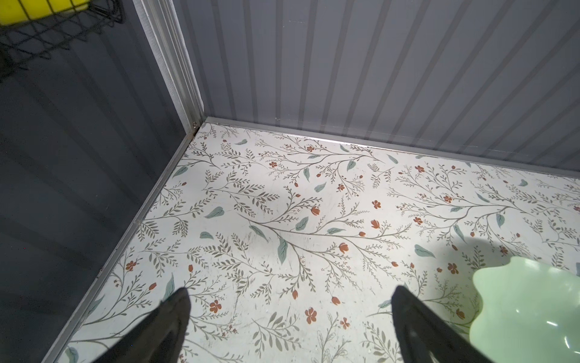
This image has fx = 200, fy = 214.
* **sensor-to-point column 328, row 104 distance:** 18.1 inches
* **point column 287, row 169 vs point column 100, row 334 depth delta:** 6.6 inches
* **estimated depth of point column 500, row 110:** 16.2 inches
* **farther object (point column 517, row 18 | point column 483, row 88):** point column 483, row 88
